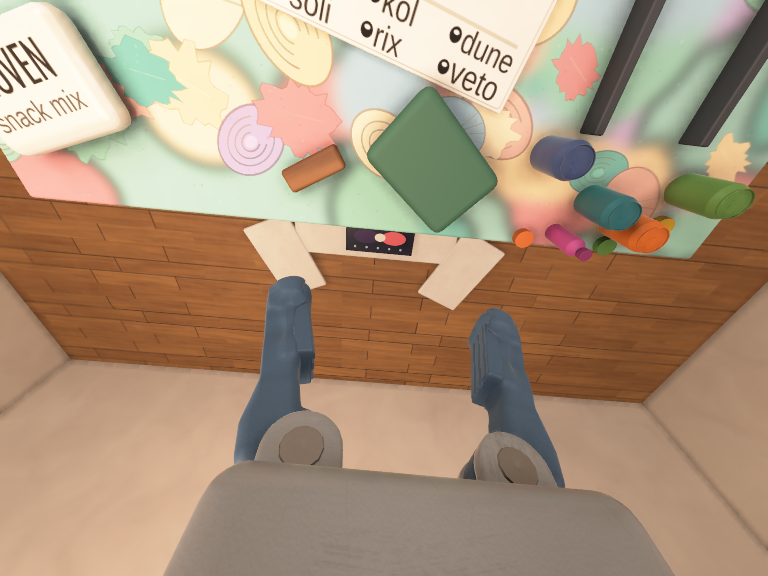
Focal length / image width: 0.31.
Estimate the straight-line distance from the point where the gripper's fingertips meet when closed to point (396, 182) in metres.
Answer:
0.446

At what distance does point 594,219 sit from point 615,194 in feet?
0.171

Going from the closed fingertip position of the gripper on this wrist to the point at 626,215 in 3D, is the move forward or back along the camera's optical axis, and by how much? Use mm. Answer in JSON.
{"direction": "forward", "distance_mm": 377}

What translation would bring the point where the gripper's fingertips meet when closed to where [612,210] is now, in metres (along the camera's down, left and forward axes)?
(-0.154, -0.417, 0.375)

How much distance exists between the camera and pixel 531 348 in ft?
6.163

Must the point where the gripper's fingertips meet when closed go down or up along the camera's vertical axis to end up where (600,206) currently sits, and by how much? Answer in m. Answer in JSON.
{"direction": "up", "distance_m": 0.167}

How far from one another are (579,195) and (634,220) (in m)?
0.113

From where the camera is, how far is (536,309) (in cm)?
169.1

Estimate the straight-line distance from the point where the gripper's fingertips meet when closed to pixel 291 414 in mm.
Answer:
67

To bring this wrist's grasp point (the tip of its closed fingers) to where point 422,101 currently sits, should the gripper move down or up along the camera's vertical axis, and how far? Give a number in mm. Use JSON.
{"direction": "up", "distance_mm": 318}

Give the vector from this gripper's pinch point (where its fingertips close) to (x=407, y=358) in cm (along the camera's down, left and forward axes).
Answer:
(50.3, -16.6, 184.1)

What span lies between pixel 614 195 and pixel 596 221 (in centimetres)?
5.2

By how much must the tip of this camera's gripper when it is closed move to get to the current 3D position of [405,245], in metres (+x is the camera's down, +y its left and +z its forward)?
(-0.238, -0.110, 1.320)

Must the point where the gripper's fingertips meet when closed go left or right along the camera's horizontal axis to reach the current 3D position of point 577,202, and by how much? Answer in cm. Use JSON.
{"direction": "right", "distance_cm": 41.1}

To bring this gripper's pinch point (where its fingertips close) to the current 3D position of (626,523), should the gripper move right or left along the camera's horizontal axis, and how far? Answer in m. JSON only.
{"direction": "right", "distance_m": 0.035}

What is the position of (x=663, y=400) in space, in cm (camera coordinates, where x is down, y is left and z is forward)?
(84.7, -210.3, 202.9)

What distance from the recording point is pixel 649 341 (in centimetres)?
181.6

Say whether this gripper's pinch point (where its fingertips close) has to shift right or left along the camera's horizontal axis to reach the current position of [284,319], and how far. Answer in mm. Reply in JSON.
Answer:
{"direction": "left", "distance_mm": 39}

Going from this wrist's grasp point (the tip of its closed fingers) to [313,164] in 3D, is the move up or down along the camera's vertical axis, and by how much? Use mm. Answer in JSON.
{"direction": "up", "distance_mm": 261}

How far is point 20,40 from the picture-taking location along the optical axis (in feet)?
1.416
